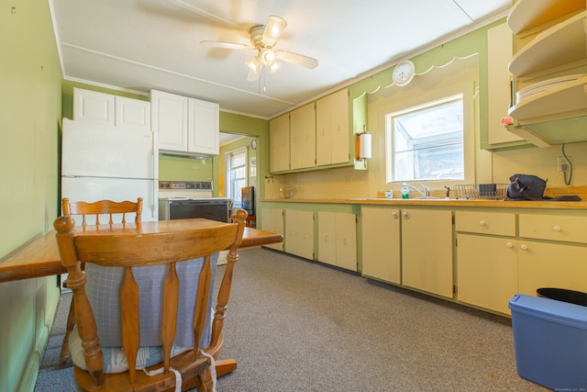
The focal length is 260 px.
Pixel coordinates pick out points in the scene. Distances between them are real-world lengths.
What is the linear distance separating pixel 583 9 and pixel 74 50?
410 cm

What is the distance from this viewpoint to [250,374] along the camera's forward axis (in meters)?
1.36

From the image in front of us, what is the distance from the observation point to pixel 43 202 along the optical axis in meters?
1.81

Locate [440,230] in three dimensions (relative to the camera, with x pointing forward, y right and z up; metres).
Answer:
(2.12, 1.20, -0.28)

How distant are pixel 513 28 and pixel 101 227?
3.02 metres

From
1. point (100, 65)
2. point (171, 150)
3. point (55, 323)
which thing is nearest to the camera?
point (55, 323)

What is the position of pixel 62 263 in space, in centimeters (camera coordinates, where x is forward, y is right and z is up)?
(56, -50, -14)

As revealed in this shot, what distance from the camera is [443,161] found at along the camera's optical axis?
2.83 metres

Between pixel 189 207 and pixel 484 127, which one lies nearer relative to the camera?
pixel 484 127

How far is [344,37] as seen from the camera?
8.15 ft

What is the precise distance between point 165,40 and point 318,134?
7.24ft

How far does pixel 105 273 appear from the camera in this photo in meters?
0.67

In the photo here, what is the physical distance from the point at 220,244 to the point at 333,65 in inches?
114

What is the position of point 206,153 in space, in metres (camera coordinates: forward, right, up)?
(3.97, -1.32, 0.64)

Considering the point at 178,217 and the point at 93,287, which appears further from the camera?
the point at 178,217

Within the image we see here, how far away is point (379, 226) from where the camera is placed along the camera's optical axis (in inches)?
101

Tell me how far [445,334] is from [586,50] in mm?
1890

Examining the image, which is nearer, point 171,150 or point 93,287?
point 93,287

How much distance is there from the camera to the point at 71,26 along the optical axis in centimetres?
229

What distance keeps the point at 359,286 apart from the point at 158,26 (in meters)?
3.08

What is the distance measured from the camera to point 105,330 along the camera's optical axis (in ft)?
2.37

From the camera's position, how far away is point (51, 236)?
52.1 inches

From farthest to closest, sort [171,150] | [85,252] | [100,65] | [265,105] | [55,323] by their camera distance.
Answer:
[265,105], [171,150], [100,65], [55,323], [85,252]
